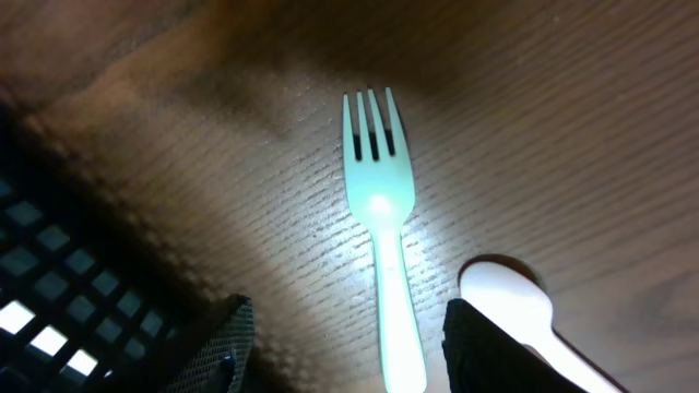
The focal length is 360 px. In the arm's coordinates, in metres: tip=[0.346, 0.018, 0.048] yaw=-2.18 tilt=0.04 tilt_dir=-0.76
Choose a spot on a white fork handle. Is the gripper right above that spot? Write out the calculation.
White fork handle: at (399, 337)
Spot straight below the gripper: (345, 222)
Error right in the picture ≈ 0.027 m
Error up in the picture ≈ -0.067 m
Picture right, in the arm's axes = (cos(yaw), sin(yaw)) = (cos(-2.18), sin(-2.18)) = (-0.572, -0.820)
Picture up, in the arm's axes = (-sin(yaw), cos(yaw)) = (0.820, -0.572)
Move = error right × picture right + error up × picture up = 0.027 × (-0.572, -0.820) + (-0.067) × (0.820, -0.572) = (-0.070, 0.016) m
New position = tip + move = (0.346, 0.018) + (-0.070, 0.016) = (0.276, 0.034) m
Length of the move = √((-0.070)² + 0.016²) = 0.072 m
Lined up (within 0.02 m)? 0.072 ≥ 0.02, so no
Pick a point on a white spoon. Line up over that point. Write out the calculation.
White spoon: at (498, 290)
Spot straight below the gripper: (345, 222)
Error right in the picture ≈ 0.071 m
Error up in the picture ≈ -0.035 m
Picture right, in the arm's axes = (cos(yaw), sin(yaw)) = (cos(-2.18), sin(-2.18)) = (-0.572, -0.820)
Picture up, in the arm's axes = (-sin(yaw), cos(yaw)) = (0.820, -0.572)
Move = error right × picture right + error up × picture up = 0.071 × (-0.572, -0.820) + (-0.035) × (0.820, -0.572) = (-0.069, -0.038) m
New position = tip + move = (0.346, 0.018) + (-0.069, -0.038) = (0.277, -0.020) m
Length of the move = √((-0.069)² + (-0.038)²) = 0.079 m
Lined up before the move (within 0.02 m)? 0.079 ≥ 0.02, so no
